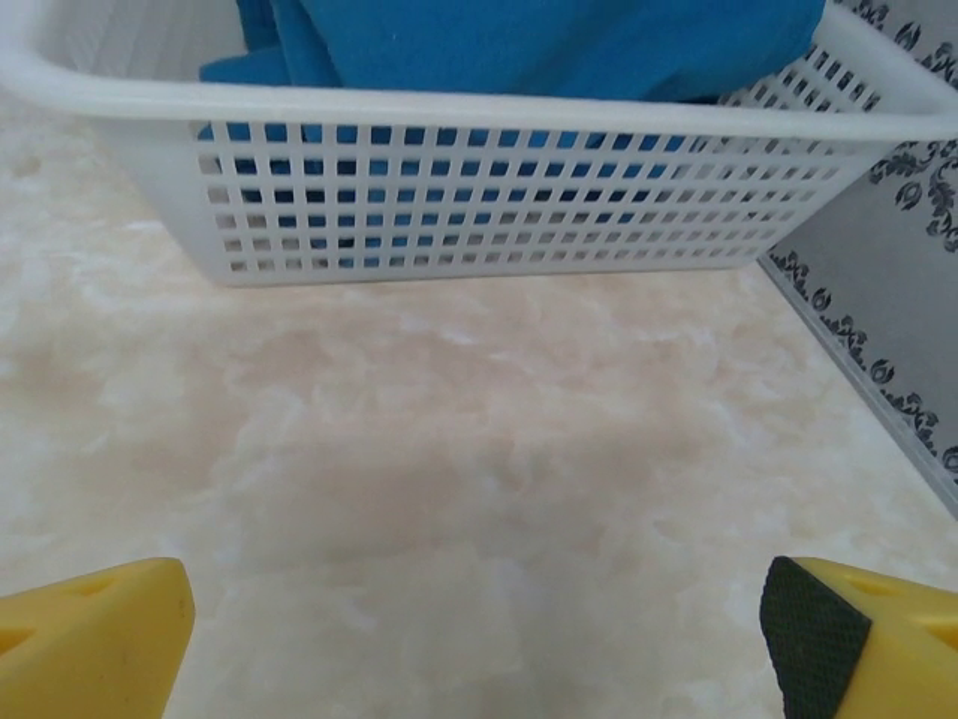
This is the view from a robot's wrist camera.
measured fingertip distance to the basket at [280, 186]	15.8 centimeters
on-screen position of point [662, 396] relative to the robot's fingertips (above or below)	above
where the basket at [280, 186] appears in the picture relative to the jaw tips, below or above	above
